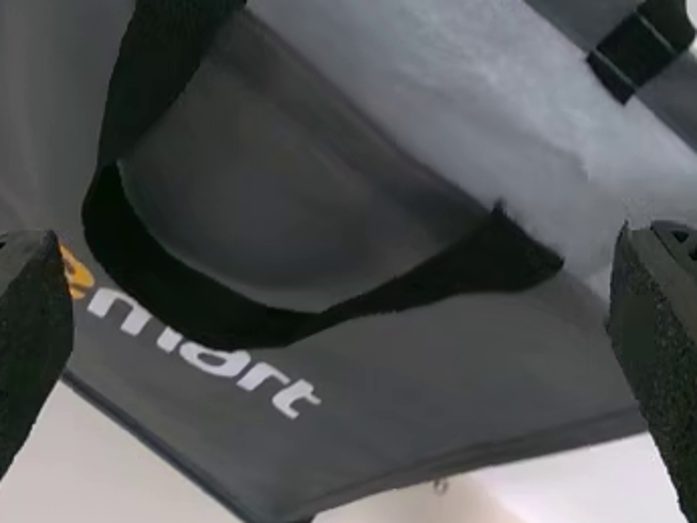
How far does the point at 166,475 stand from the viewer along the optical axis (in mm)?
550

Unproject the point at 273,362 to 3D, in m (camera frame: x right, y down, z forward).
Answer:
(-0.033, 0.045, 0.368)

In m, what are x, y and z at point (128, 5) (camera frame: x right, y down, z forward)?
(-0.062, -0.072, 0.221)

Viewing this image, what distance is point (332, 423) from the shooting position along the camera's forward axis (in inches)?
15.44

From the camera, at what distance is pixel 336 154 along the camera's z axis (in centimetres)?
22.9

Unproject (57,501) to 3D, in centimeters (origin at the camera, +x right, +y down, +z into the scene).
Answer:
(-18.0, 14.8, 51.5)

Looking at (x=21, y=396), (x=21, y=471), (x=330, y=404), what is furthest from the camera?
(x=21, y=471)

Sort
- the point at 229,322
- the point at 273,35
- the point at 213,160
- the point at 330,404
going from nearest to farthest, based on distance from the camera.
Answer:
the point at 273,35 < the point at 213,160 < the point at 229,322 < the point at 330,404

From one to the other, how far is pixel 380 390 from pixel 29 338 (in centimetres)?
24.6

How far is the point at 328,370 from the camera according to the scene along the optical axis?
34.9 centimetres

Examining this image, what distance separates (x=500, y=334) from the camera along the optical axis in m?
0.268

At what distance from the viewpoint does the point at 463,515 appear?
25.37 inches

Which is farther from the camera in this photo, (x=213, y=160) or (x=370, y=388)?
(x=370, y=388)

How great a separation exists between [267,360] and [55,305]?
10.08 inches

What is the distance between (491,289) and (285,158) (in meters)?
0.073

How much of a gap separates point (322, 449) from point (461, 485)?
0.865 ft

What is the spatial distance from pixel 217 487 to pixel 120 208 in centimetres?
30.8

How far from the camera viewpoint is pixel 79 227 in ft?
1.075

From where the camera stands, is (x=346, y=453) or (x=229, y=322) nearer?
(x=229, y=322)

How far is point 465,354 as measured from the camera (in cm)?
28.9

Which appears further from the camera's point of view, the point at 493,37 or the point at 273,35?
the point at 493,37

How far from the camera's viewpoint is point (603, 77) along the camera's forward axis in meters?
0.325

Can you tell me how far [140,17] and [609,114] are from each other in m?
0.205
